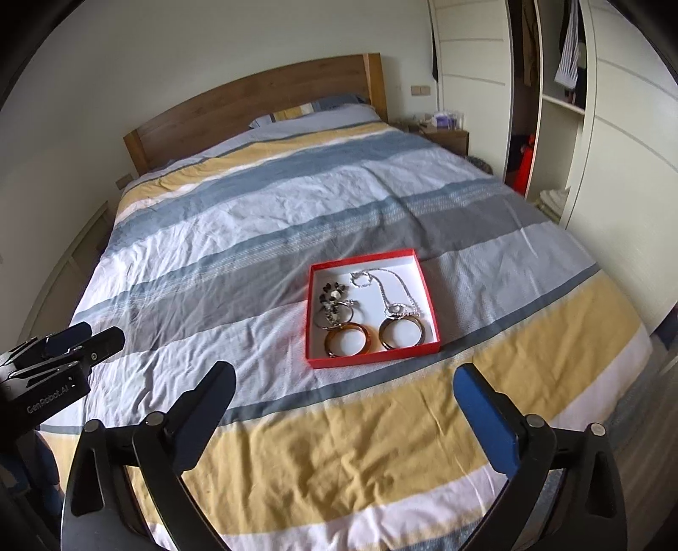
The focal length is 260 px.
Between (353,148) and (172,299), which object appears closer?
(172,299)

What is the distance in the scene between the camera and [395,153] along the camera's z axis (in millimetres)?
932

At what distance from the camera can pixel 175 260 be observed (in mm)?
663

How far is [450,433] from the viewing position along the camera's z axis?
29.8cm

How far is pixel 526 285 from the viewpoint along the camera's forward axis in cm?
42.2

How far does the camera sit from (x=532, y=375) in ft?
1.047

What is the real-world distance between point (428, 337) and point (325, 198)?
0.516m

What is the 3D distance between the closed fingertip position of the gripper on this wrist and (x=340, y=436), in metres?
0.251

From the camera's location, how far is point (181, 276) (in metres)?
0.605

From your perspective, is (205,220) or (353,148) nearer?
(205,220)

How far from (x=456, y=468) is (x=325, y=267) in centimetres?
41.6

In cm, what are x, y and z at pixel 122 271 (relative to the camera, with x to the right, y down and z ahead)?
(-80.9, -6.6, 69.4)

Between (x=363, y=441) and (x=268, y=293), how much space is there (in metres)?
0.335

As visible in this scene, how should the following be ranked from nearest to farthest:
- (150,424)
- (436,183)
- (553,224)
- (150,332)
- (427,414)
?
(150,424), (427,414), (150,332), (553,224), (436,183)

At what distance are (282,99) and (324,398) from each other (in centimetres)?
173.6

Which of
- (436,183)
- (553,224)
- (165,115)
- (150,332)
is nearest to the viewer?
(150,332)

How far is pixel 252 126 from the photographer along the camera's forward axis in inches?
54.59

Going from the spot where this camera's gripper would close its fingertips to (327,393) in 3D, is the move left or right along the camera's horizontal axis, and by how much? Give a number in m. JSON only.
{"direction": "left", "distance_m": 0.027}

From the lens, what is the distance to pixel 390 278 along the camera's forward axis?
0.493 m

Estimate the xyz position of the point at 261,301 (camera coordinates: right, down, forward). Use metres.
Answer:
(-0.167, 0.024, 0.505)

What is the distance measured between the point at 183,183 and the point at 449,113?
1791 millimetres

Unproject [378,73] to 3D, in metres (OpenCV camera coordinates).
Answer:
(0.224, -1.467, 1.316)

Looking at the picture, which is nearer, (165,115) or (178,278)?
(178,278)

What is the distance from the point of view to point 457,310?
1.375 ft

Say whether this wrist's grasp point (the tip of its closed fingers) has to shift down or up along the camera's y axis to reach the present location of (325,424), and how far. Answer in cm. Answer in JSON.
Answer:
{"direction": "down", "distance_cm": 15.4}

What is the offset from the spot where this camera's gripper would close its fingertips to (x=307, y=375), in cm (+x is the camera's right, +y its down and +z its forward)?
(-6.1, 9.8, 26.2)

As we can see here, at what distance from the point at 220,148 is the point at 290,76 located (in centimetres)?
66.9
